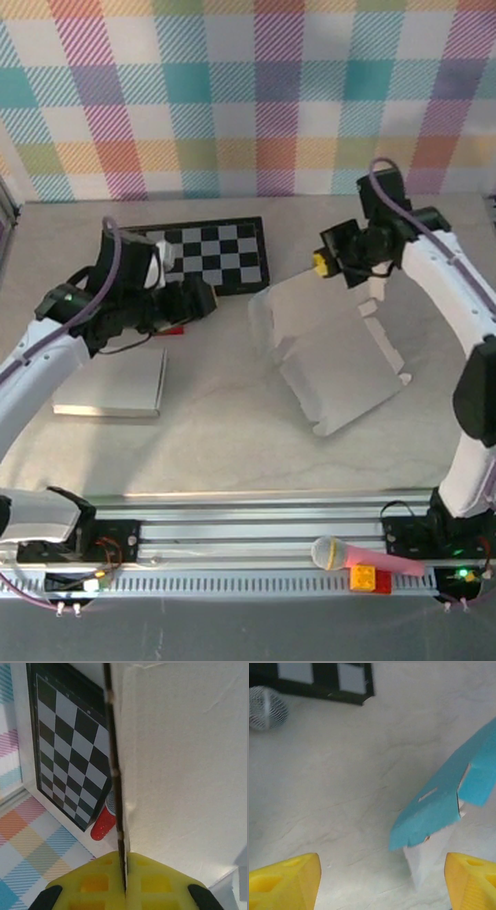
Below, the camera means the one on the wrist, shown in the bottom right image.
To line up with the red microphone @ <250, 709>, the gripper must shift left.
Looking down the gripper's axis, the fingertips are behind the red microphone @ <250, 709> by 16.6 centimeters.
